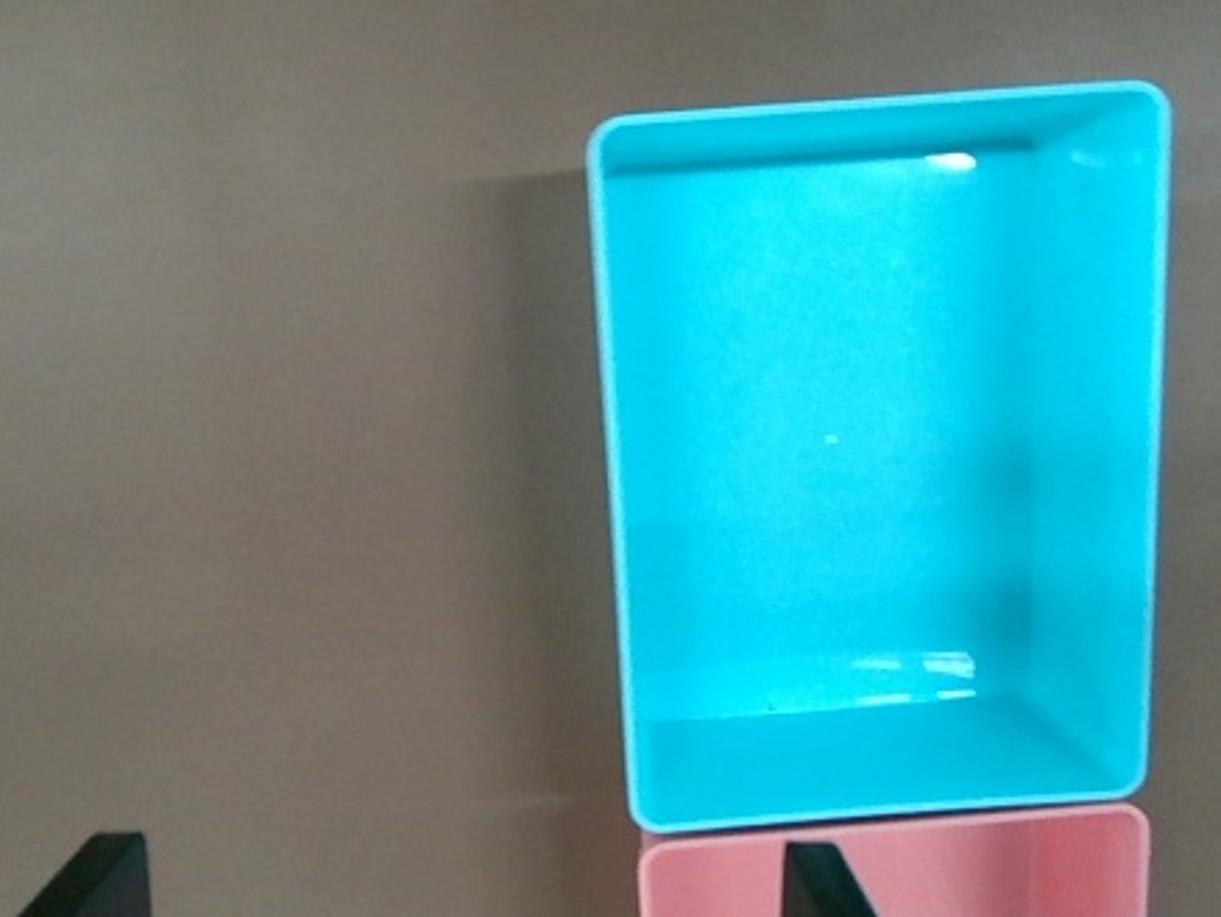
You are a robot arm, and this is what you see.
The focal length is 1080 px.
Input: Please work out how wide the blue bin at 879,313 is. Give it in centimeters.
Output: approx. 25.4 cm
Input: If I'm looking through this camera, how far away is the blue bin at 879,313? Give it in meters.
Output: approx. 0.554 m
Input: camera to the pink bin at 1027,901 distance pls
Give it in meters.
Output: approx. 0.610 m
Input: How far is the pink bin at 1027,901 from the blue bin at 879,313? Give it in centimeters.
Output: approx. 34.7 cm
